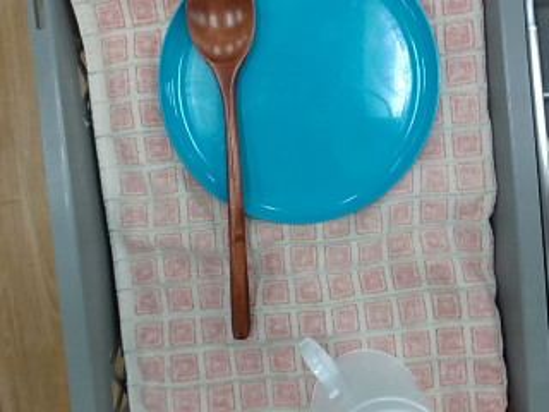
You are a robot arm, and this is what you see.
<question>Can you measure pixel (98, 356) to pixel (191, 260), in centimeters? Answer in JSON.</question>
<answer>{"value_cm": 8.4}</answer>
<question>What is the distance between pixel (517, 105) and pixel (275, 191), measured point to point, in centimeters? Answer in JSON.</question>
<answer>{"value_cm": 15.6}</answer>
<question>Find the distance between pixel (517, 105) and the camera. Give it in centimeters. Answer in JSON.</question>
<answer>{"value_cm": 31.7}</answer>
<question>Could you estimate how far pixel (62, 172) is from the camera, in centimeters? Answer in JSON.</question>
<answer>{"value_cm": 32.6}</answer>
<question>How much distance separates the camera from pixel (191, 260), in centimeters? Answer in JSON.</question>
<answer>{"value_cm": 35.4}</answer>
<question>Is pixel (98, 356) less than 50 centimetres out from the lens? Answer in JSON.</question>
<answer>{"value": true}</answer>
